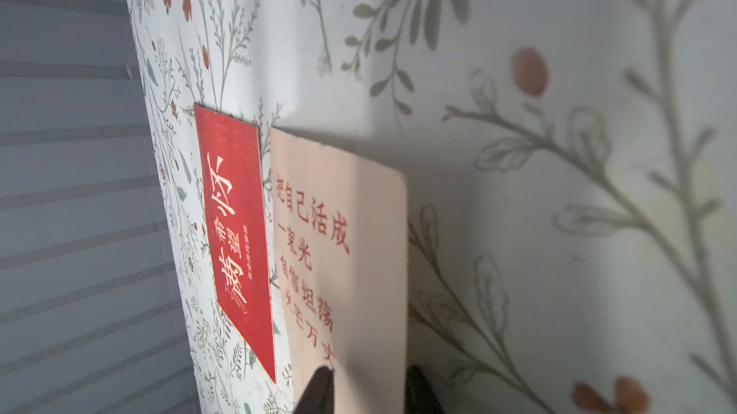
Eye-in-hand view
Operator: Is `depth(the red postcard at column 229, row 137) - depth(the pale pink postcard at column 339, row 194)` negative or positive?
Robot: positive
Operator: If the rule is 'grab the pale pink postcard at column 339, row 194 unless it is closer to the camera than the red postcard at column 229, row 137', should the pale pink postcard at column 339, row 194 be grabbed?
Robot: no
